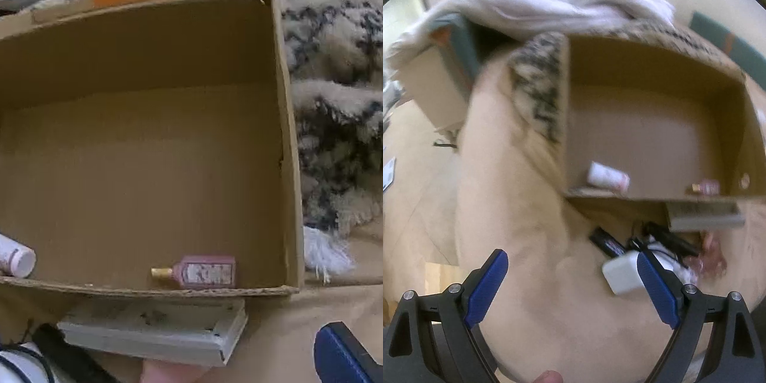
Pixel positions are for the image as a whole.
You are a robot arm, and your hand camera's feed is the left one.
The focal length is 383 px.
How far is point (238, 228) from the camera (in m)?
0.279
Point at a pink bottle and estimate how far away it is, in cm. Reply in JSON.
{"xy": [203, 273], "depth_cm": 26.7}
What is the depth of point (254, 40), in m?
0.255
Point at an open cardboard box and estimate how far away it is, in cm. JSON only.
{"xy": [100, 60], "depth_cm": 29.4}
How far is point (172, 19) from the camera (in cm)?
24.1
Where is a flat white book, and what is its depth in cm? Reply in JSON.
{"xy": [156, 331], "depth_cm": 22.2}
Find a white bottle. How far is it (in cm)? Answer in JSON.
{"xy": [7, 253], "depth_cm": 29.9}
